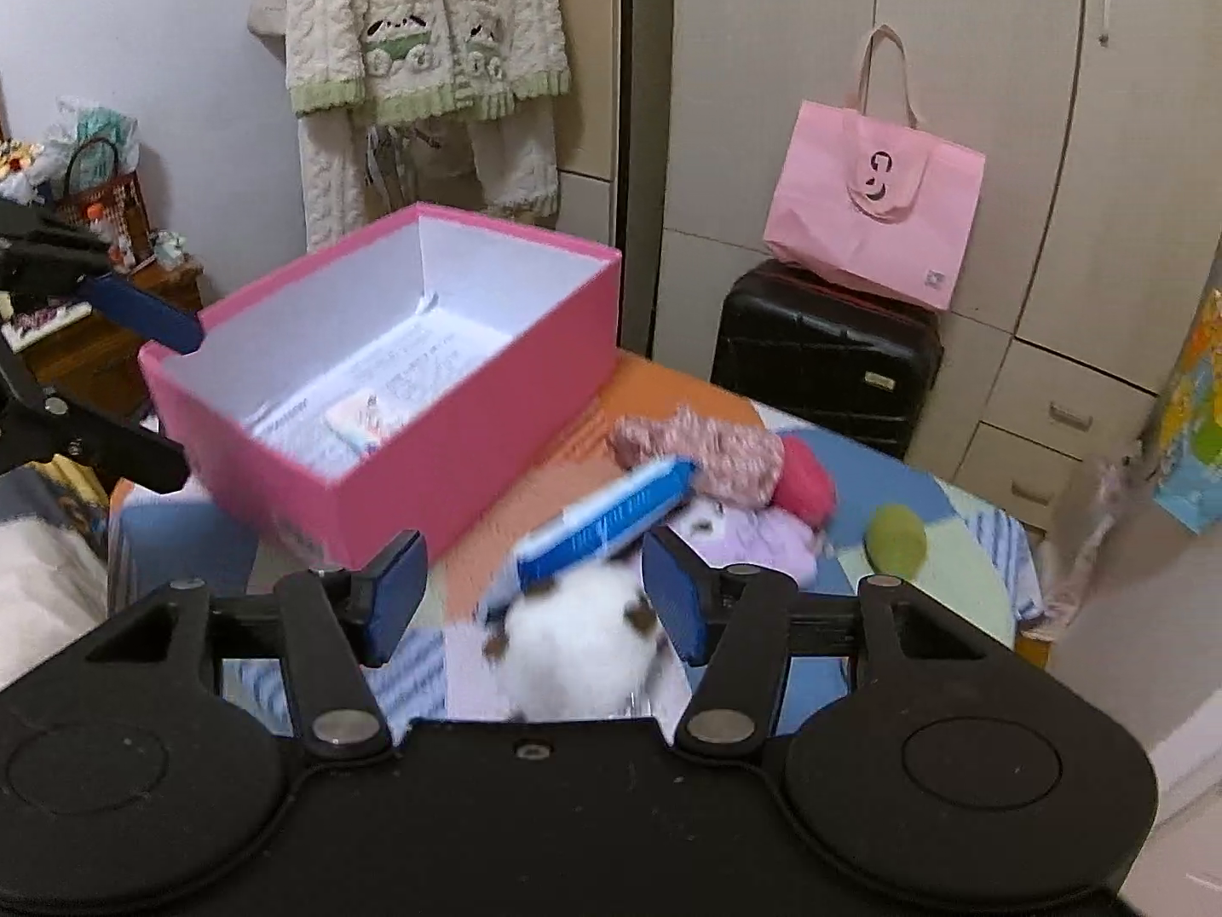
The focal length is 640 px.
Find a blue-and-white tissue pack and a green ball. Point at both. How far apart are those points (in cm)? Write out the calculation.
Blue-and-white tissue pack: pixel (602, 521), depth ≈ 31.1 cm
Green ball: pixel (895, 537), depth ≈ 33.6 cm
Gap in the image plane ≈ 18.7 cm
Depth gap = 33.6 − 31.1 = 2.5 cm
Total distance = √(gap in the image plane² + depth gap²) = √(18.7² + 2.5²) = 18.9 cm
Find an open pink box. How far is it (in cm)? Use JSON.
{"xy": [406, 482], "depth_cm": 31.2}
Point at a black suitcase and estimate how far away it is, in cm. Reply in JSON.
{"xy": [824, 354], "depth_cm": 89.0}
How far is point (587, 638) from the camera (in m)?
0.253
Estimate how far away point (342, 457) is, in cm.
43.4
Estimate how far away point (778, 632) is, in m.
0.077
